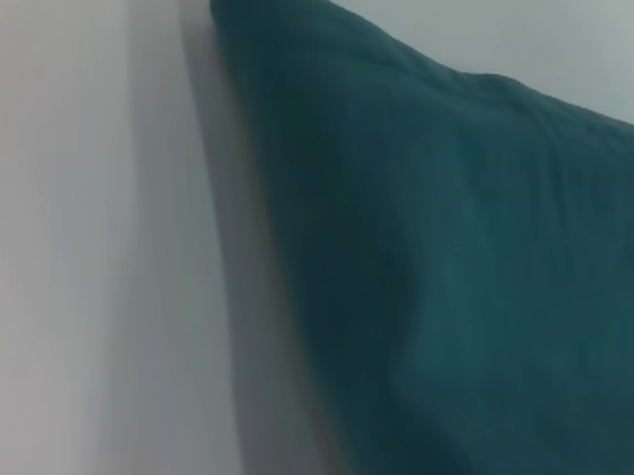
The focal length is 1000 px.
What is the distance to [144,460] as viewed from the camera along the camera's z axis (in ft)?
0.666

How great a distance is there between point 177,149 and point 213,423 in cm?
6.6

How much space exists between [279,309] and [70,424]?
2.44 inches

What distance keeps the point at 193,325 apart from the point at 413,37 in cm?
13.9

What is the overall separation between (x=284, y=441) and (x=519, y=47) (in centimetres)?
19.0

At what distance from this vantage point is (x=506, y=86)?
12.91 inches

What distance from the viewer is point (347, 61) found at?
26.1 centimetres

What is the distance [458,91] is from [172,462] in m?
0.152

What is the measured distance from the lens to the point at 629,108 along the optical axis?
39.6 cm

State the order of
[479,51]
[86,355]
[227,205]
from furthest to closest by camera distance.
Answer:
[479,51]
[227,205]
[86,355]

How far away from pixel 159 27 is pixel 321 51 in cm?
4.0

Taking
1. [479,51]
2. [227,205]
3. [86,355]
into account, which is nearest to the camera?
[86,355]

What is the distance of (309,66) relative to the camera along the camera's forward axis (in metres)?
0.253

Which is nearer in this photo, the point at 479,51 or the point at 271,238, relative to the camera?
the point at 271,238

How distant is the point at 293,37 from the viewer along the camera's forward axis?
0.255 meters

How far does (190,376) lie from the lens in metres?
0.217

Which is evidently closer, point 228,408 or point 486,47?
point 228,408

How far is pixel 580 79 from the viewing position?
0.377m

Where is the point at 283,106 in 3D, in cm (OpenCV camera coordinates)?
(-0.8, -3.3, 25.0)

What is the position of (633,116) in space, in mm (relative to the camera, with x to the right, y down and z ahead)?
(124, -48, 394)

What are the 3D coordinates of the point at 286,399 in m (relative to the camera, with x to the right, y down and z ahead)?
(-0.007, 0.038, 0.232)

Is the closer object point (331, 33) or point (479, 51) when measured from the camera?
point (331, 33)

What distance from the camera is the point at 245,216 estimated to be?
0.802 feet
